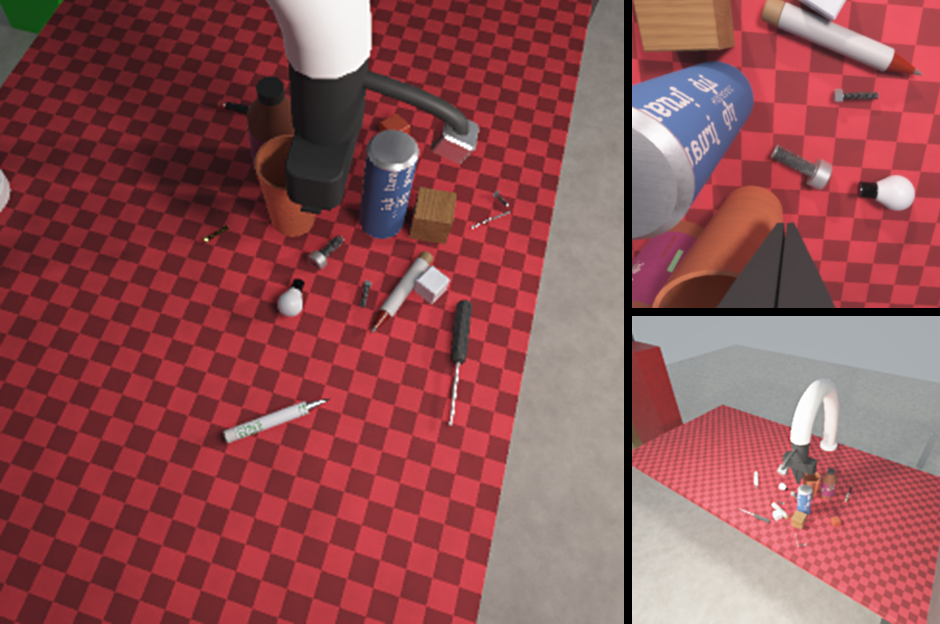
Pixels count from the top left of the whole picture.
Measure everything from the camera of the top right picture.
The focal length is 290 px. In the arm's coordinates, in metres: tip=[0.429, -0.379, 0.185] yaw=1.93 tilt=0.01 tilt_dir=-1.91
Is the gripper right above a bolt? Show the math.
Bolt: at (814, 171)
Going straight down, the gripper lands at: (792, 163)
Error right in the picture: about 0.018 m
Error up in the picture: about 0.001 m
Picture right, in the arm's axes = (cos(yaw), sin(yaw)) = (cos(1.93), sin(1.93)) = (-0.352, 0.936)
Picture up, in the arm's axes = (-sin(yaw), cos(yaw)) = (-0.936, -0.352)
Move = error right * picture right + error up * picture up = 0.018 * (-0.352, 0.936) + 0.001 * (-0.936, -0.352) = (-0.007, 0.016) m
Target = tip + move = (0.429, -0.379) + (-0.007, 0.016) = (0.422, -0.363) m
Distance to move = sqrt((-0.007)^2 + 0.016^2) = 0.017 m
Lined up (within 0.02 m)? 0.017 < 0.02, so yes
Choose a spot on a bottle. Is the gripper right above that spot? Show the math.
Bottle: at (637, 297)
Going straight down, the gripper lands at: (792, 163)
Error right in the picture: about -0.098 m
Error up in the picture: about -0.055 m
Picture right, in the arm's axes = (cos(yaw), sin(yaw)) = (cos(1.93), sin(1.93)) = (-0.352, 0.936)
Picture up, in the arm's axes = (-sin(yaw), cos(yaw)) = (-0.936, -0.352)
Move = error right * picture right + error up * picture up = -0.098 * (-0.352, 0.936) + (-0.055) * (-0.936, -0.352) = (0.086, -0.072) m
Target = tip + move = (0.429, -0.379) + (0.086, -0.072) = (0.515, -0.451) m
Distance to move = sqrt(0.086^2 + (-0.072)^2) = 0.112 m
Lined up (within 0.02 m)? 0.112 >= 0.02, so no
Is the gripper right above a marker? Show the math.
Marker: at (834, 36)
Going straight down, the gripper lands at: (792, 163)
Error right in the picture: about 0.031 m
Error up in the picture: about 0.100 m
Picture right, in the arm's axes = (cos(yaw), sin(yaw)) = (cos(1.93), sin(1.93)) = (-0.352, 0.936)
Picture up, in the arm's axes = (-sin(yaw), cos(yaw)) = (-0.936, -0.352)
Move = error right * picture right + error up * picture up = 0.031 * (-0.352, 0.936) + 0.100 * (-0.936, -0.352) = (-0.105, -0.006) m
Target = tip + move = (0.429, -0.379) + (-0.105, -0.006) = (0.324, -0.385) m
Distance to move = sqrt((-0.105)^2 + (-0.006)^2) = 0.105 m
Lined up (within 0.02 m)? 0.105 >= 0.02, so no
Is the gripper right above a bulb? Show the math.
Bulb: at (888, 192)
Going straight down, the gripper lands at: (792, 163)
Error right in the picture: about 0.076 m
Error up in the picture: about -0.015 m
Picture right, in the arm's axes = (cos(yaw), sin(yaw)) = (cos(1.93), sin(1.93)) = (-0.352, 0.936)
Picture up, in the arm's axes = (-sin(yaw), cos(yaw)) = (-0.936, -0.352)
Move = error right * picture right + error up * picture up = 0.076 * (-0.352, 0.936) + (-0.015) * (-0.936, -0.352) = (-0.013, 0.076) m
Target = tip + move = (0.429, -0.379) + (-0.013, 0.076) = (0.416, -0.303) m
Distance to move = sqrt((-0.013)^2 + 0.076^2) = 0.077 m
Lined up (within 0.02 m)? 0.077 >= 0.02, so no
